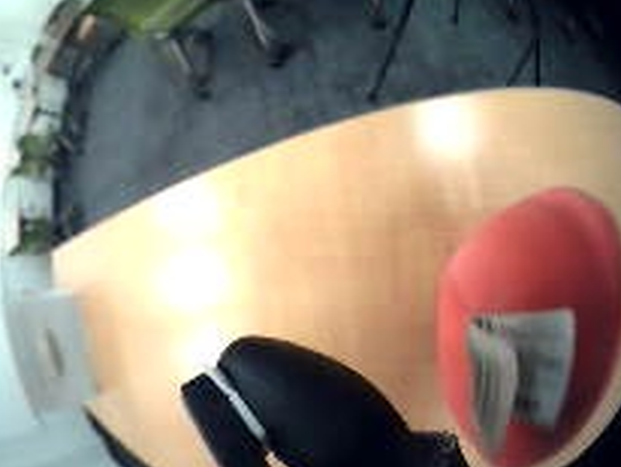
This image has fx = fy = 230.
| the spot at pixel column 284, row 58 vs the spot at pixel column 40, row 203 nearer camera | The spot at pixel column 284, row 58. |
| depth of the spot at pixel column 158, row 76 | 1180mm. |
| the spot at pixel column 94, row 85 minus the spot at pixel column 107, row 203 depth | 205mm. |
| camera-to-spot at pixel column 308, row 119 distance | 912mm. |
| distance from camera to the spot at pixel column 25, row 170 | 1157mm. |
